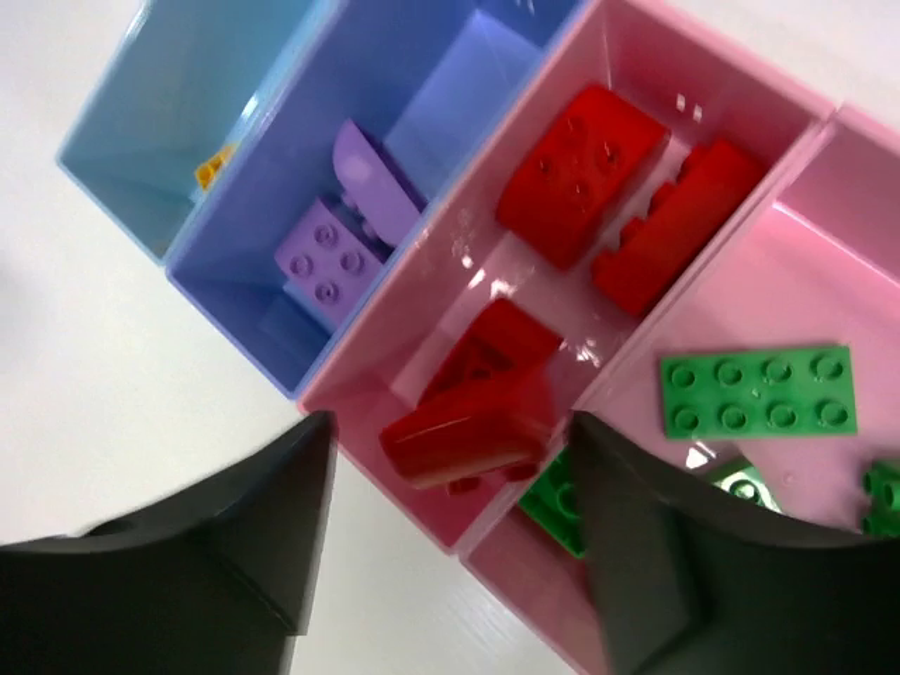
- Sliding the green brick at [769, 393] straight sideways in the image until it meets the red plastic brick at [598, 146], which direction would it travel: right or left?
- Left
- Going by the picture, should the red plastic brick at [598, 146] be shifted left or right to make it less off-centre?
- Left
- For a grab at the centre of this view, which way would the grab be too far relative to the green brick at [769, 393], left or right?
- Left
